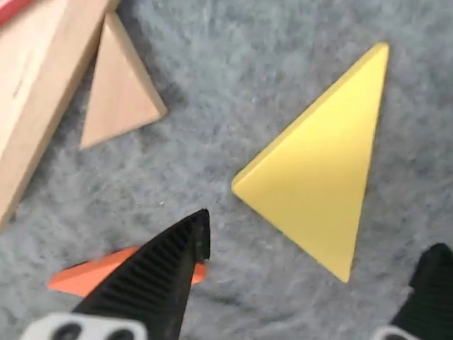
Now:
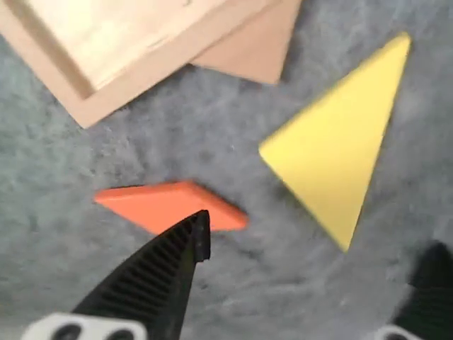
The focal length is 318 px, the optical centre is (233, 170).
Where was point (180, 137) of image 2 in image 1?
[107, 206]
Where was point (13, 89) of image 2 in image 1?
out of view
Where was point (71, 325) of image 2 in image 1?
on the gripper
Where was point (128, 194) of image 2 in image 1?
[76, 275]
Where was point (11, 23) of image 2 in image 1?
out of view
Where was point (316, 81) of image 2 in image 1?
[219, 116]
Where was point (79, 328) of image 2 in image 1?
on the gripper
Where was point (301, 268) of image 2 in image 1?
[284, 303]
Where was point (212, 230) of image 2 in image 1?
hidden
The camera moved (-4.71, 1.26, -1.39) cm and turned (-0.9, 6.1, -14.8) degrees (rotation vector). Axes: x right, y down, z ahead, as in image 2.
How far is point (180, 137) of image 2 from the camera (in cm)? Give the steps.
Same point in image 1: (107, 206)
Lens distortion: small
Without the rotation = (107, 206) rotated by (0.9, -6.1, 14.8) degrees = (62, 163)
Parallax in x = 62 - 180 = -118 px
Pixels from centre = 62 - 233 = -171 px
Depth = (focal length * move right - pixels from centre * move ahead) / parallax = (318 * (-4.71) - (-171) * (-1.39)) / (-118) = (-1497.78 - 237.69) / (-118) = -1735.47 / (-118) = 14.7 cm
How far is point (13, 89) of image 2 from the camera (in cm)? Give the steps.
Same point in image 1: out of view, so can't triangulate
Depth ~ 14.2 cm
